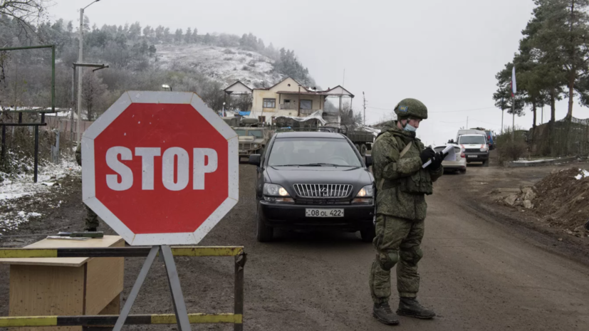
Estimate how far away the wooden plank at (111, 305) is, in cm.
448.4
